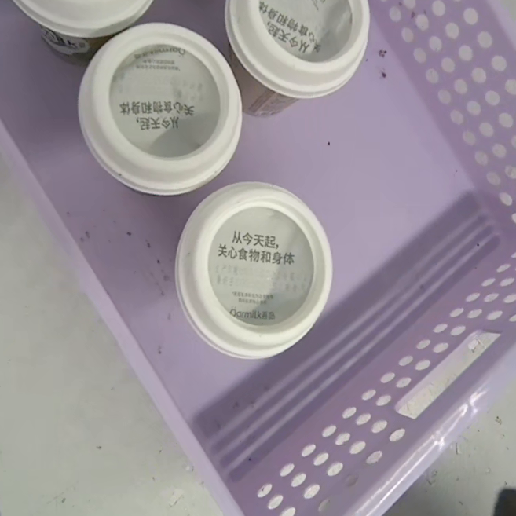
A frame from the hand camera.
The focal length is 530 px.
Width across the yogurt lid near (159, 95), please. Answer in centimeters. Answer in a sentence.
The width of the yogurt lid near (159, 95) is 6.8 cm.
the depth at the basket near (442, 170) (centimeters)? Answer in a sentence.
The basket near (442, 170) appears at a camera distance of 35.3 cm.
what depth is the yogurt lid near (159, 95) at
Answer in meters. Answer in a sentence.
The yogurt lid near (159, 95) has a depth from the camera of 0.226 m.
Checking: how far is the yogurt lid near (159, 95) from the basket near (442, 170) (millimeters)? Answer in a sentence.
distance from the yogurt lid near (159, 95) to the basket near (442, 170) is roughly 215 mm
